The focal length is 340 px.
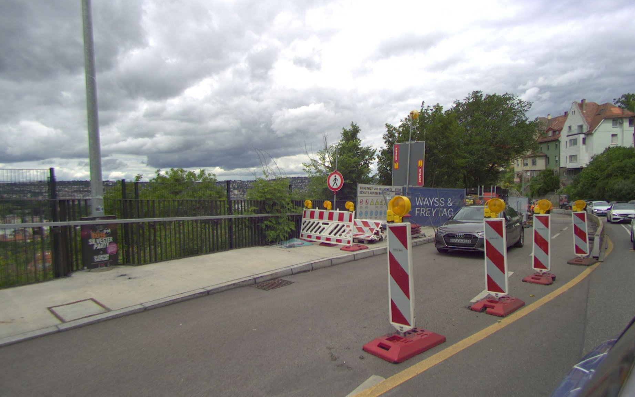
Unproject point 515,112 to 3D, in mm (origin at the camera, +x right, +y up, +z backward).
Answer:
(19581, 8202, -34284)

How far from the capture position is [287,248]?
9478mm

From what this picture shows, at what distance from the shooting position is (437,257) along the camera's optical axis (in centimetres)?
932

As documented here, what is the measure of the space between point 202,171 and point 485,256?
78.5 feet

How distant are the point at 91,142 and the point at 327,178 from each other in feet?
21.0

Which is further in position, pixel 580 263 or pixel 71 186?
pixel 580 263

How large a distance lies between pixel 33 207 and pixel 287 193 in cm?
630

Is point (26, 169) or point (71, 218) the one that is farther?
point (71, 218)

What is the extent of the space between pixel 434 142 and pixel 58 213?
65.4ft

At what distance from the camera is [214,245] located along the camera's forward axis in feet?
35.7

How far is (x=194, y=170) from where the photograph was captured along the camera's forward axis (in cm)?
2832

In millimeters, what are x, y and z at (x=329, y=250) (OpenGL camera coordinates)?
(335, -1358, -9233)

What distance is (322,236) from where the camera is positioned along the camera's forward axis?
34.2 ft

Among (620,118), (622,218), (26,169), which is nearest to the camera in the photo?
(26,169)

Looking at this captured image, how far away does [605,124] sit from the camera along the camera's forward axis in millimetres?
73274

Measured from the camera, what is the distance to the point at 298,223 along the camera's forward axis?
37.3ft

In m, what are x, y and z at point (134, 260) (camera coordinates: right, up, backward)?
(-4.28, -1.41, -7.91)

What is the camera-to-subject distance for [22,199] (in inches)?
227

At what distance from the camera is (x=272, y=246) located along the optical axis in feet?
32.2

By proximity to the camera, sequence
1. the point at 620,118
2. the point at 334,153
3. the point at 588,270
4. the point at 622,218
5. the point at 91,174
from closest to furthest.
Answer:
the point at 91,174 < the point at 588,270 < the point at 334,153 < the point at 622,218 < the point at 620,118

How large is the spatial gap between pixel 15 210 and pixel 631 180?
67.8m

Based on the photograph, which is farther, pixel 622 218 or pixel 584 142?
pixel 584 142

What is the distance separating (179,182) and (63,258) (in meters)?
22.4
